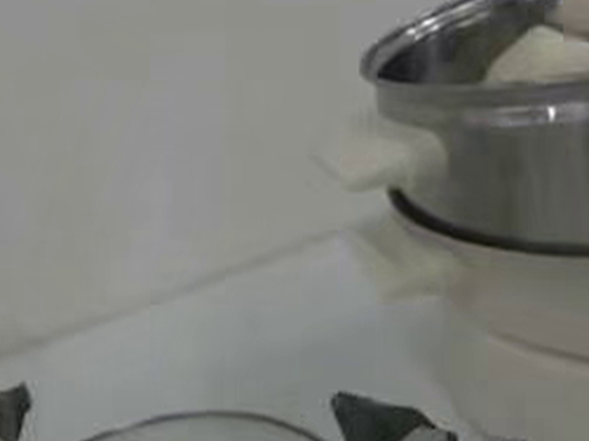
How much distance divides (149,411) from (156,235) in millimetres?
200

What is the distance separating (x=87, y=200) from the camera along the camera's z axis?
69.2 cm

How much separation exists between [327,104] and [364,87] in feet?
0.12

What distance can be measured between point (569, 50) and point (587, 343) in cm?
16.3

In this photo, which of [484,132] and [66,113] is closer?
[484,132]

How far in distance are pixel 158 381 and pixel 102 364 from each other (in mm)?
74

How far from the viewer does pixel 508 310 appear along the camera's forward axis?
1.223 feet

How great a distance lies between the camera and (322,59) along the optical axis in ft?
2.33

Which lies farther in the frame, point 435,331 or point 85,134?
point 85,134

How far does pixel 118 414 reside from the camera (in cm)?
57.6

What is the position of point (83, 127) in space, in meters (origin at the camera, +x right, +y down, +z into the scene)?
(-0.190, -0.083, 0.671)

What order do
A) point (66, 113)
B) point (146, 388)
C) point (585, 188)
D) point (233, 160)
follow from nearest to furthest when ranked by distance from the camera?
point (585, 188)
point (146, 388)
point (66, 113)
point (233, 160)

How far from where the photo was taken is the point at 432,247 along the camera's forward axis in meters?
0.39

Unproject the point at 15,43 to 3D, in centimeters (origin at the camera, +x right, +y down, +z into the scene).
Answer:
(-24.0, -15.3, 63.3)

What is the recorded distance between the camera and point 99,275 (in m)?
0.72

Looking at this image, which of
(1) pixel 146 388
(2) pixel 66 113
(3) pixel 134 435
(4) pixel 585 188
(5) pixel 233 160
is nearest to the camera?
(4) pixel 585 188

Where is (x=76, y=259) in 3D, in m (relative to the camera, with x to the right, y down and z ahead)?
(-0.207, 0.037, 0.707)

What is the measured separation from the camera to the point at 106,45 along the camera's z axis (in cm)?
65.4

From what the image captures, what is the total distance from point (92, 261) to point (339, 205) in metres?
0.24

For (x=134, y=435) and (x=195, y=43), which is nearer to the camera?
(x=134, y=435)

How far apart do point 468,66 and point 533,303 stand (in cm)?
18.6

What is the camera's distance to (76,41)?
0.65 metres

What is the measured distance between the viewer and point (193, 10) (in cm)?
66.5
